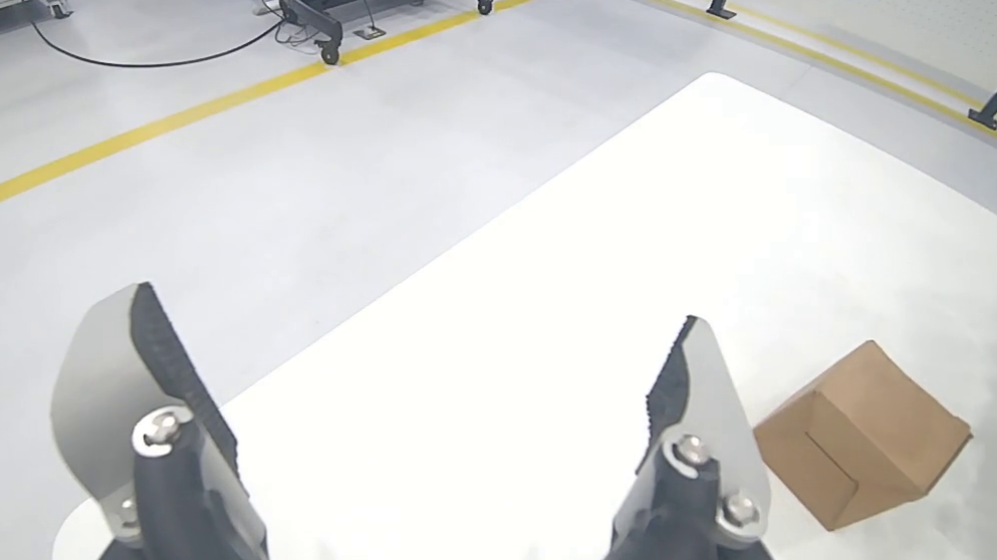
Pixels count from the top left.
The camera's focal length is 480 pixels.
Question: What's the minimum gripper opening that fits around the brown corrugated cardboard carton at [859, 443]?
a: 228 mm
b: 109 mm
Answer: b

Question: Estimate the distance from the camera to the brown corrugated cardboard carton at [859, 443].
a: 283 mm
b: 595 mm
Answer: a

